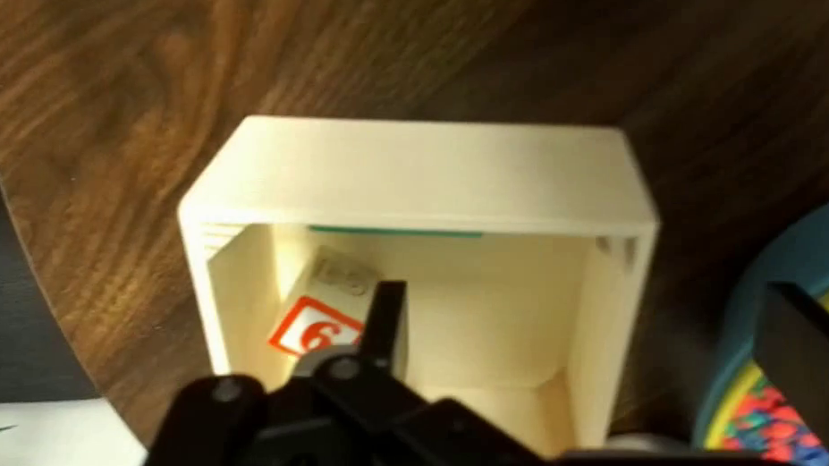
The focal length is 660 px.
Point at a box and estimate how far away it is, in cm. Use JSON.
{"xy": [490, 211], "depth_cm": 18.3}
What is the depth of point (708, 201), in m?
0.248
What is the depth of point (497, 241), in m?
0.260
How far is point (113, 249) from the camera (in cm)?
26.8
